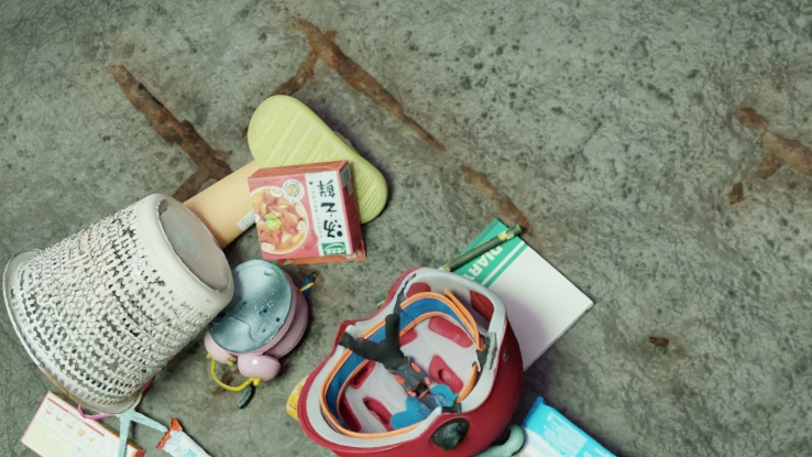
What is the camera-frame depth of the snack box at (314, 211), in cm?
118.0
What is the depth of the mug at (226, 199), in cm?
124.5
